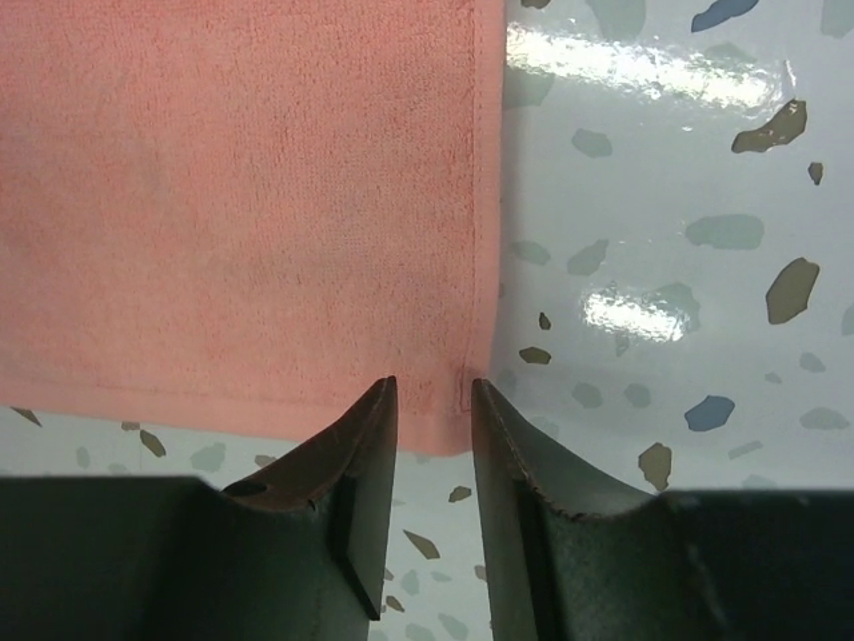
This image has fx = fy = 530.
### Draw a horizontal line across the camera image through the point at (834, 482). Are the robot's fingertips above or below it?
above

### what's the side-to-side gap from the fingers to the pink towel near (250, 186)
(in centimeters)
5.9 to the left

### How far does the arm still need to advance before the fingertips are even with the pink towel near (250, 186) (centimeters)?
6.0

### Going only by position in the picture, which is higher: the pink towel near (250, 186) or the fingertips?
the pink towel near (250, 186)

